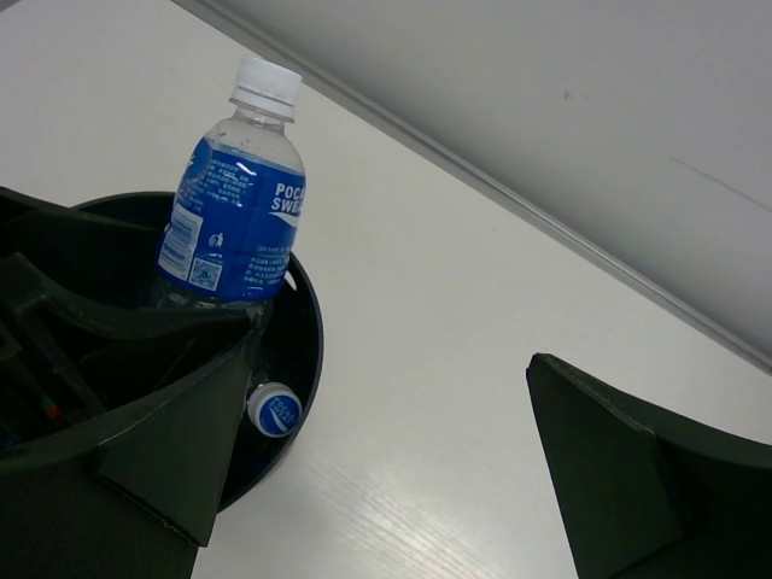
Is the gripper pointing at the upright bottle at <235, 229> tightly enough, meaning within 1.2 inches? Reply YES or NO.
NO
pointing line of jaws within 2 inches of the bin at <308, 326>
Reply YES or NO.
NO
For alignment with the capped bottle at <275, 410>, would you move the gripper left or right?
left
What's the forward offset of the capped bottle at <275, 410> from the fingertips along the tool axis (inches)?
2.1 inches
